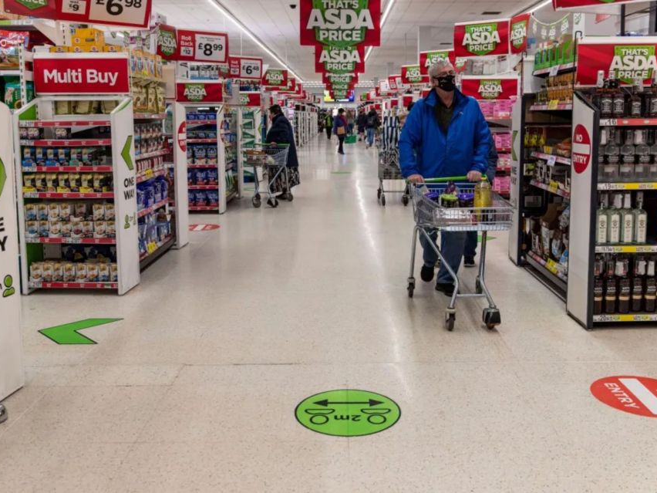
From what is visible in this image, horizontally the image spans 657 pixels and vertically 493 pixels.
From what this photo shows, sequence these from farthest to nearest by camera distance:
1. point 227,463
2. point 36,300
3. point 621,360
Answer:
point 36,300 > point 621,360 > point 227,463

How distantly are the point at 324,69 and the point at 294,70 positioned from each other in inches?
1218

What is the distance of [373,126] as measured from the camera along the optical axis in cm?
3146

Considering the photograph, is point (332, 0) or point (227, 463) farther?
point (332, 0)

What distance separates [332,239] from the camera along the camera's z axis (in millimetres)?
8203

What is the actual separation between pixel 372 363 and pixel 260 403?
0.83m

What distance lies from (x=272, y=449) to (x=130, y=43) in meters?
6.38

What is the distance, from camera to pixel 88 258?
5.97 metres

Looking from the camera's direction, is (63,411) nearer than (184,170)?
Yes

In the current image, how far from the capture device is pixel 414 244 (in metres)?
5.36

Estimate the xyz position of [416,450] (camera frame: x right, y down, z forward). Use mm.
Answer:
(381, 878, 3000)

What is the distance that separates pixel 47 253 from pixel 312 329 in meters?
2.73

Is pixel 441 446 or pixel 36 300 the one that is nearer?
pixel 441 446

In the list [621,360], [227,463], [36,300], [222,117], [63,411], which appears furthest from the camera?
[222,117]

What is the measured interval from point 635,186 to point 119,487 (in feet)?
11.6

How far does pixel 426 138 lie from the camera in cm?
539

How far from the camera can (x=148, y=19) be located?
685cm

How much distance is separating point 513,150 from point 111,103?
3.68m

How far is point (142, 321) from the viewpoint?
5.01 m

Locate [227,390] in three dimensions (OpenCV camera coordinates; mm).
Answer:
(-532, 759, 3700)

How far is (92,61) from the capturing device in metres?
5.73

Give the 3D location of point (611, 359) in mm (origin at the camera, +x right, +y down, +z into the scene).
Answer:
(1680, 667, 4106)

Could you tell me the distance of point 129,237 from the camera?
590 cm
